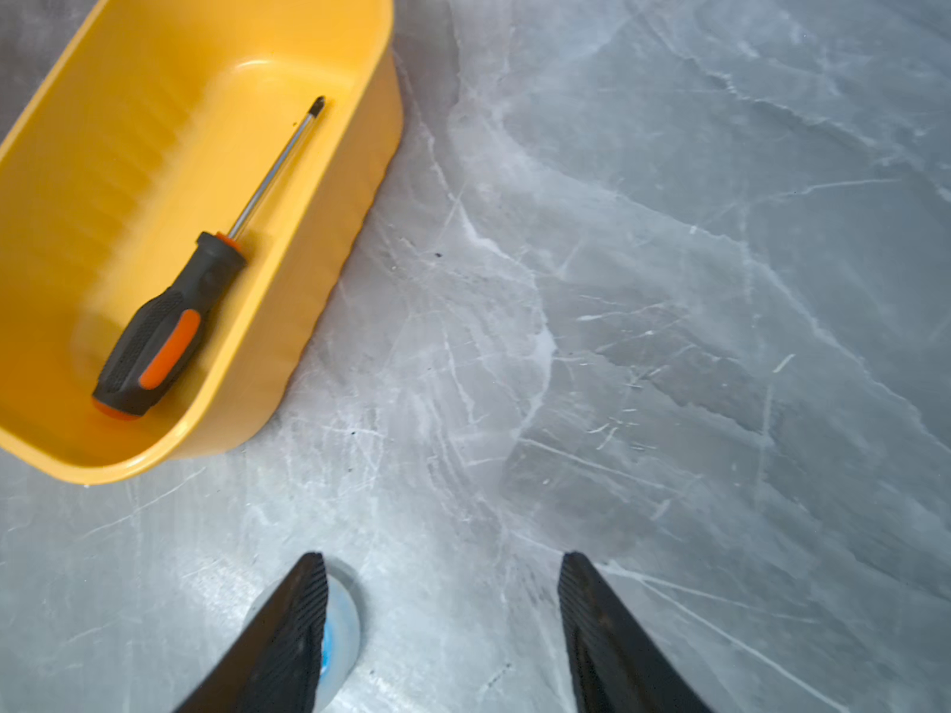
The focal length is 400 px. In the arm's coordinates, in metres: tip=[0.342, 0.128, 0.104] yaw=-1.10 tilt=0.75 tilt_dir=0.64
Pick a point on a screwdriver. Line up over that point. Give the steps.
Screwdriver: at (161, 340)
Going straight down, the gripper lands at: (480, 521)
Gap right in the image: about -0.150 m
Gap up in the image: about 0.078 m
Image right, in the arm's axes = (cos(yaw), sin(yaw)) = (cos(-1.10), sin(-1.10)) = (0.454, -0.891)
Image up, in the arm's axes = (-sin(yaw), cos(yaw)) = (0.891, 0.454)
Move = gap right * image right + gap up * image up = -0.150 * (0.454, -0.891) + 0.078 * (0.891, 0.454) = (0.001, 0.169) m
New position = tip + move = (0.342, 0.128) + (0.001, 0.169) = (0.343, 0.297) m
Length of the move = sqrt(0.001^2 + 0.169^2) = 0.169 m
Lined up to begin with (within 0.02 m)? 0.169 >= 0.02, so no
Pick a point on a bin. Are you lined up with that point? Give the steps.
Bin: at (149, 135)
Going straight down, the gripper lands at: (480, 521)
Gap right in the image: about -0.195 m
Gap up in the image: about 0.204 m
Image right, in the arm's axes = (cos(yaw), sin(yaw)) = (cos(-1.10), sin(-1.10)) = (0.454, -0.891)
Image up, in the arm's axes = (-sin(yaw), cos(yaw)) = (0.891, 0.454)
Move = gap right * image right + gap up * image up = -0.195 * (0.454, -0.891) + 0.204 * (0.891, 0.454) = (0.093, 0.266) m
New position = tip + move = (0.342, 0.128) + (0.093, 0.266) = (0.435, 0.394) m
Length of the move = sqrt(0.093^2 + 0.266^2) = 0.282 m
Lined up (within 0.02 m)? 0.282 >= 0.02, so no
